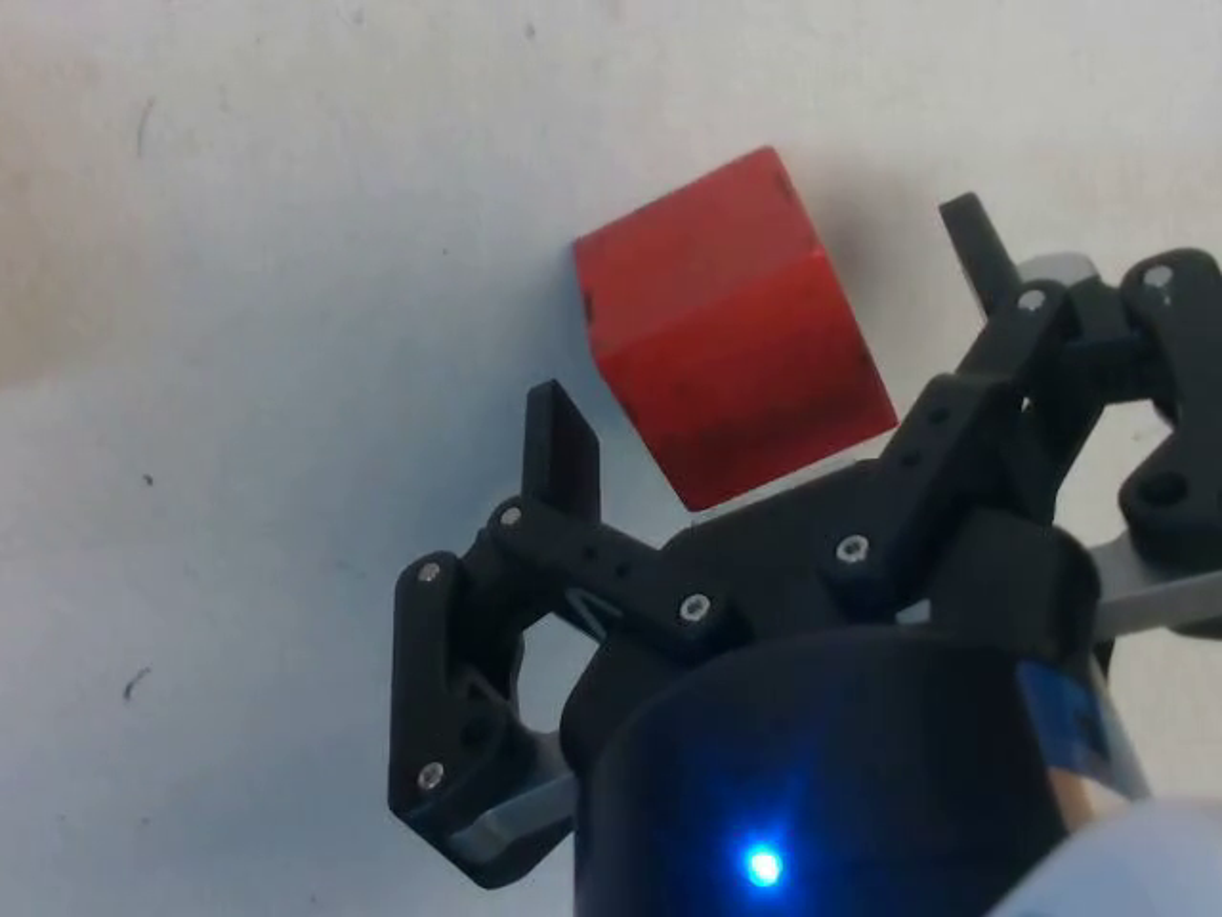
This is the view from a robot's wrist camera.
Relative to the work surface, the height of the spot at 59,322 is 0.000 meters.
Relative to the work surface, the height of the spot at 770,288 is 0.052 meters.
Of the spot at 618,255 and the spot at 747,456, the spot at 747,456 is higher.
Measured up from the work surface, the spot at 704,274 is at 0.040 meters.
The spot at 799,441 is 0.053 meters above the work surface.
